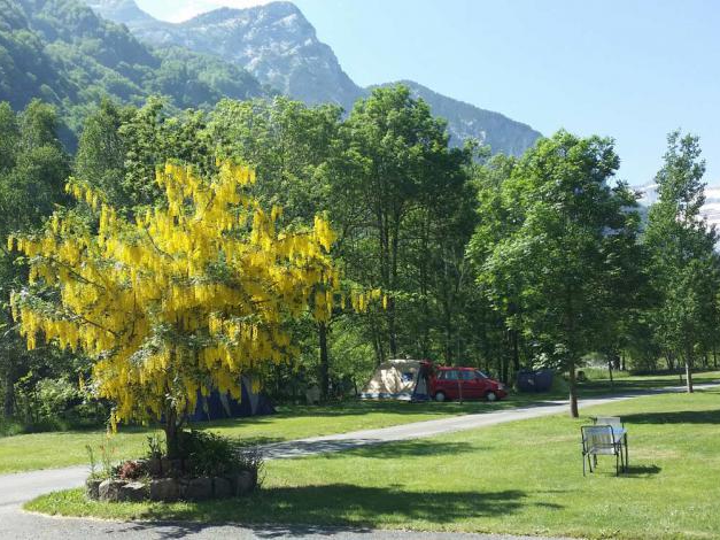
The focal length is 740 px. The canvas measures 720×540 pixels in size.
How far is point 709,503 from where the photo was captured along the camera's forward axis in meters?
11.2

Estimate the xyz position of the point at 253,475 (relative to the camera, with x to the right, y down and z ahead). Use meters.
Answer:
(-1.97, 3.78, 13.66)

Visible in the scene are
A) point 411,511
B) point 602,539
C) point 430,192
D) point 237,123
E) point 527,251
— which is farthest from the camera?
point 430,192

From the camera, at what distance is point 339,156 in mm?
41872

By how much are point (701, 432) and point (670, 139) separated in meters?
24.4

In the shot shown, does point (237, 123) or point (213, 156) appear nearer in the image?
point (213, 156)

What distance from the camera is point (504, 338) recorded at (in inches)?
2128

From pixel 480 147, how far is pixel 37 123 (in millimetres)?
31899

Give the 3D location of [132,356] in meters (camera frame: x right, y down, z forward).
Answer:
(-3.80, 1.45, 12.38)

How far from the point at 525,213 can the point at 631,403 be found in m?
10.9

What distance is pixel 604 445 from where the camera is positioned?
14.7 meters

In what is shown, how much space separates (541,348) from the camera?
2817 centimetres

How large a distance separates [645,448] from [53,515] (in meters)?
13.4

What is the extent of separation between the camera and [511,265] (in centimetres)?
2703

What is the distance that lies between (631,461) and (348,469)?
6.21 m

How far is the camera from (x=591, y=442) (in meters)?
14.9

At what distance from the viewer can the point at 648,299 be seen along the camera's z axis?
27.9 metres

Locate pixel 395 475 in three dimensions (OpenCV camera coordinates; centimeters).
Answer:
(74, 428, 1549)

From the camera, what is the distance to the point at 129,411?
13.4 meters

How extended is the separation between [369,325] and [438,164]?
35.5ft

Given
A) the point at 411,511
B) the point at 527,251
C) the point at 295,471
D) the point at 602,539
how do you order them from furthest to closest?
the point at 527,251 > the point at 295,471 > the point at 411,511 > the point at 602,539

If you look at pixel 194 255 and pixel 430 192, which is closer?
pixel 194 255

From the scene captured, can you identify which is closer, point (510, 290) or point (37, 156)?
point (510, 290)
